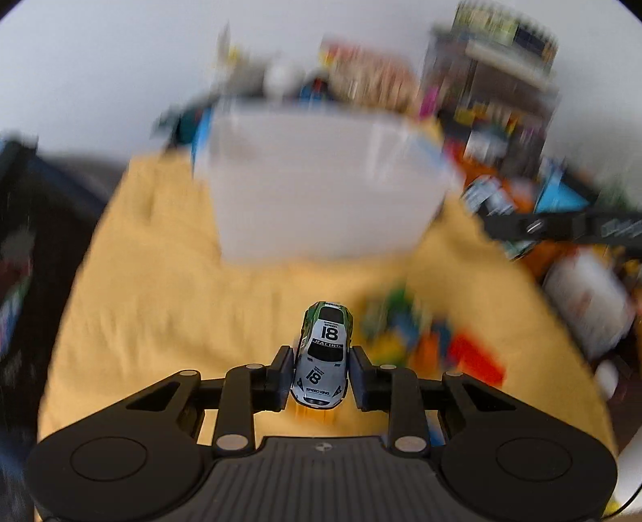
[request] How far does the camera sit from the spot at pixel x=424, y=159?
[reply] ~34.7 cm
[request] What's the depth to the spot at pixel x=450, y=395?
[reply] ~7.8 cm
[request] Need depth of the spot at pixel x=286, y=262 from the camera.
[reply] ~33.5 cm
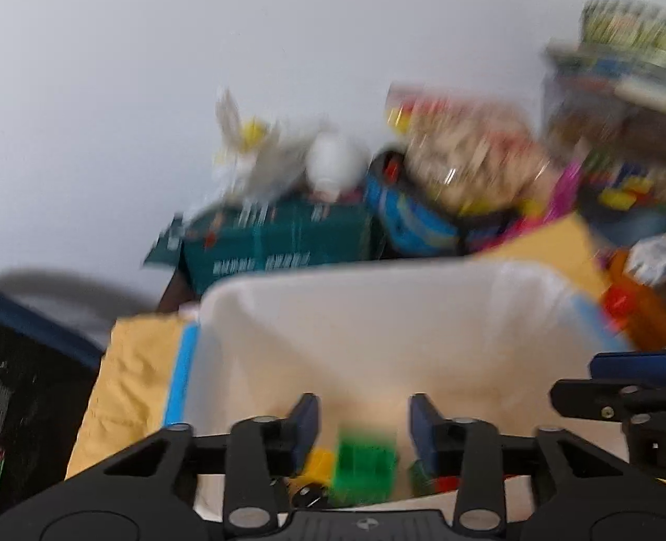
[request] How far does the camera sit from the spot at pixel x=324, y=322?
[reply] ~29.1 cm
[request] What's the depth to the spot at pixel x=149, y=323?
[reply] ~41.3 cm
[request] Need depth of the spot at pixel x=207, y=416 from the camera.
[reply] ~19.9 cm
